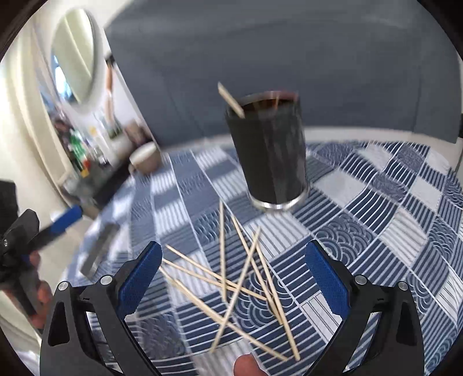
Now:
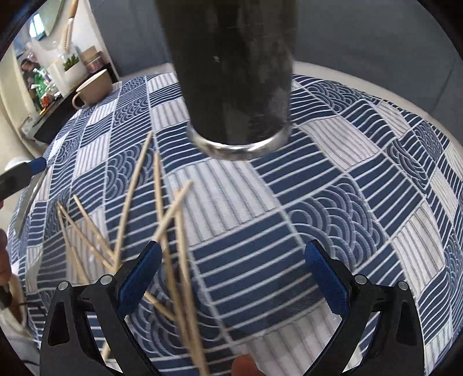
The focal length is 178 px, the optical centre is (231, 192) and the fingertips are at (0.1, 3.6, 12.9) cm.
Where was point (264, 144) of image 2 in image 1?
[296, 201]
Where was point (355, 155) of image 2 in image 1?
[350, 194]
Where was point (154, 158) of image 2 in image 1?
[231, 217]
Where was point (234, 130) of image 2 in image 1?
[279, 192]
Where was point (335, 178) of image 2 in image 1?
[338, 213]
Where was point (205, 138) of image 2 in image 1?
[261, 201]
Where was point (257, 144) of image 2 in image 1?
[292, 201]
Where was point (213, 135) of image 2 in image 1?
[267, 197]
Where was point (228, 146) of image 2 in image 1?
[275, 205]
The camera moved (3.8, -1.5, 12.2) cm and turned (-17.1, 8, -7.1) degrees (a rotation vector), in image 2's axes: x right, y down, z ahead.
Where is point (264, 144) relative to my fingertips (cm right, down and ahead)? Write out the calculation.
Same point in image 1: (296, 201)
Lens distortion: too large to triangulate
Depth ≈ 15.4 cm
Right of the camera ≈ 3.0 cm
Down from the camera ≈ -4.4 cm
Offset = (right, down, depth) − fingertips = (3.0, -4.4, 15.4) − (0.1, 3.6, 12.9) = (2.9, -8.0, 2.5) cm
Between the fingers? no
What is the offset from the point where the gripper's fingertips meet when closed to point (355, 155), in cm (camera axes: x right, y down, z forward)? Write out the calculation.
Same point in image 1: (350, 194)
Lens distortion: too large to triangulate
Depth ≈ 14.7 cm
Right of the camera ≈ 12.7 cm
Down from the camera ≈ -3.8 cm
Offset = (right, down, depth) − fingertips = (12.7, -3.8, 14.7) − (0.1, 3.6, 12.9) = (12.6, -7.4, 1.8) cm
Between the fingers? no
